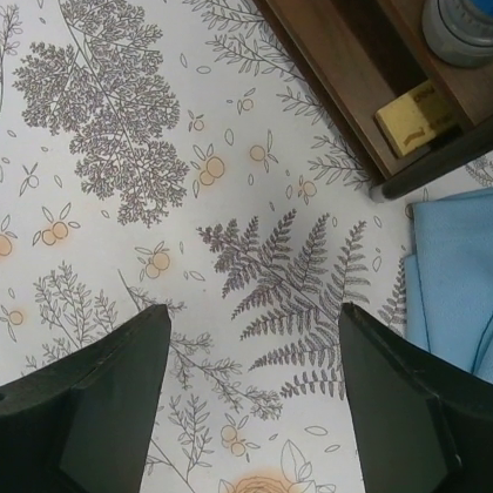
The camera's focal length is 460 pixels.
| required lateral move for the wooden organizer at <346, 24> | right |
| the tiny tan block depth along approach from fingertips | 79 mm |
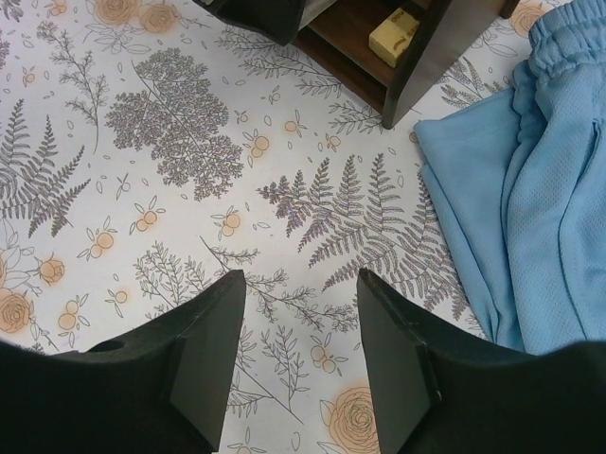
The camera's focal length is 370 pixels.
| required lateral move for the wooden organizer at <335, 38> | right |
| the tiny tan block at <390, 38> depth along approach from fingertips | 136 mm |
